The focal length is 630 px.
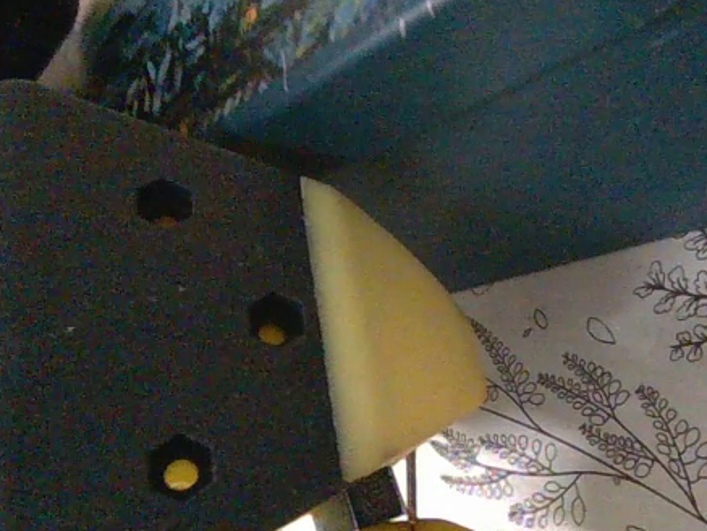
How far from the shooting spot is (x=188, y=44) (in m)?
0.096

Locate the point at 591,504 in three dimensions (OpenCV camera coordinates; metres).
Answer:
(0.042, 0.043, 0.107)

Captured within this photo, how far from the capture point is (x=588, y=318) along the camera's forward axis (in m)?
0.117

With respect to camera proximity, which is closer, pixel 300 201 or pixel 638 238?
pixel 300 201

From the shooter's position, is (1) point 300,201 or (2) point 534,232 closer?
(1) point 300,201

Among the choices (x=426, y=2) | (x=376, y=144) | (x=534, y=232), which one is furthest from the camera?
(x=534, y=232)

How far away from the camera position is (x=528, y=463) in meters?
0.118

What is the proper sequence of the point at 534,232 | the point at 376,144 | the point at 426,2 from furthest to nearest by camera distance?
1. the point at 534,232
2. the point at 376,144
3. the point at 426,2

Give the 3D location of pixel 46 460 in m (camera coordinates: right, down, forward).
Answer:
(-0.027, 0.017, 0.057)

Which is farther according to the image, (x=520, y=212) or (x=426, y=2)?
(x=520, y=212)

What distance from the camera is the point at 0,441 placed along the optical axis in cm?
5.7

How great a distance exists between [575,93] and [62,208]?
0.058 m

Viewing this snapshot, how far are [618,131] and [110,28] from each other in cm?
8.9

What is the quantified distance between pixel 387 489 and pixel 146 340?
4.3cm

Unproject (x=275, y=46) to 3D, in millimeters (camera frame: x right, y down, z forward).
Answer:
(-9, -27, 80)

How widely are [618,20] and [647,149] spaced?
0.087 ft

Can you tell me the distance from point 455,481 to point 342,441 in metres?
0.072

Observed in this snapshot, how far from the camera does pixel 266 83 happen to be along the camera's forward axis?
0.262 ft

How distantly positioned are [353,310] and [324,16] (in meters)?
0.033

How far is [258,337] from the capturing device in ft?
0.227

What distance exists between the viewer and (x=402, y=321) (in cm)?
7.9

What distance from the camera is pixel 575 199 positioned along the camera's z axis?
97 millimetres

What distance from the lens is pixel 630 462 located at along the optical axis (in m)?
0.104
